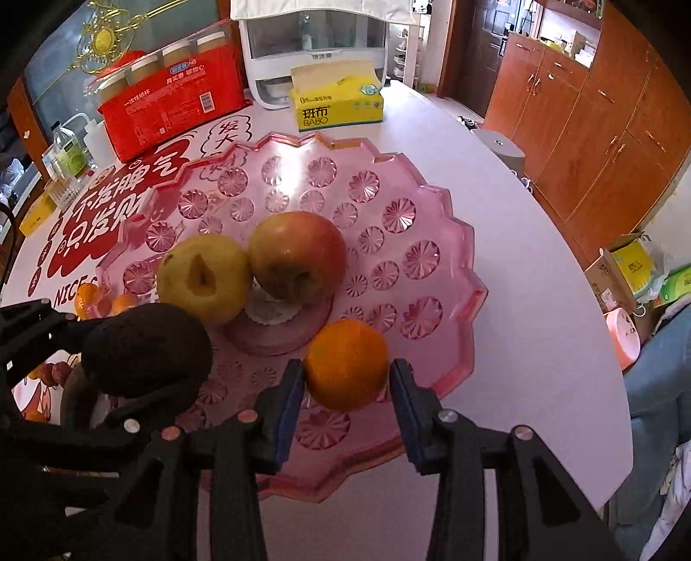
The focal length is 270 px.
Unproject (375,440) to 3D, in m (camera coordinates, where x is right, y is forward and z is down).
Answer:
(0.012, 0.102, 0.062)

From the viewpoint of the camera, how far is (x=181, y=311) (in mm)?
118

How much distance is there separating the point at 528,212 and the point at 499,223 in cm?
6.8

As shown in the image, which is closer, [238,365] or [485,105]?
[238,365]

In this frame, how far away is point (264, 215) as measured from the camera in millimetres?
226

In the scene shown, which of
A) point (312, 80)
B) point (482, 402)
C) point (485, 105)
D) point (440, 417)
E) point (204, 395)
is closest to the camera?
point (440, 417)

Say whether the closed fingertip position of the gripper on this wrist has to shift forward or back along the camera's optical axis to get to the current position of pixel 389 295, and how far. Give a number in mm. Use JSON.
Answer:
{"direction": "forward", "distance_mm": 49}

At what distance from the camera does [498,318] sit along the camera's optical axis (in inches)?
7.88

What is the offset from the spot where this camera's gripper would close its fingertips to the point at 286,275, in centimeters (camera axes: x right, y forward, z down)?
(-3.9, 3.2, -5.0)

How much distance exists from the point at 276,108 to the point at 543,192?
169.9 centimetres

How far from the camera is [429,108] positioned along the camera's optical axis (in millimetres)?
393

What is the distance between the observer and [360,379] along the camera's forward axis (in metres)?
0.11

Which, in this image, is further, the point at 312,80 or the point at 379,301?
the point at 312,80

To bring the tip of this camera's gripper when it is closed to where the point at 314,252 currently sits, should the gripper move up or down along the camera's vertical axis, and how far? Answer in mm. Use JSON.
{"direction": "up", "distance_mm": 63}

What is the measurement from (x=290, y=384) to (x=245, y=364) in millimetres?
92

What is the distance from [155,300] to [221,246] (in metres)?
0.08

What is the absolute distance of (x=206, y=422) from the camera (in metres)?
0.12

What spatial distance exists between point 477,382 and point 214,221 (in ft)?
0.85

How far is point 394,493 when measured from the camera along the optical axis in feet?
0.46

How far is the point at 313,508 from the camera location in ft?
0.44

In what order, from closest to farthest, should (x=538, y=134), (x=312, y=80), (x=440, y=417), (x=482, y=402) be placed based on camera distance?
(x=440, y=417), (x=482, y=402), (x=312, y=80), (x=538, y=134)

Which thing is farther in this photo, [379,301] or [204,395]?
[379,301]

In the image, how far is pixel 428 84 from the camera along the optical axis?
217.3 centimetres

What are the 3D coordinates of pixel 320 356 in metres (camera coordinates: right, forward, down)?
(-0.011, 0.113, 0.026)

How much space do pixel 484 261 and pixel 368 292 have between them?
12.6cm

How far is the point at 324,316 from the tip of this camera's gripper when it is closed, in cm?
7.2

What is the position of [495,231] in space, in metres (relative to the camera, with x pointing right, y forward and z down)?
(0.160, 0.246, -0.071)
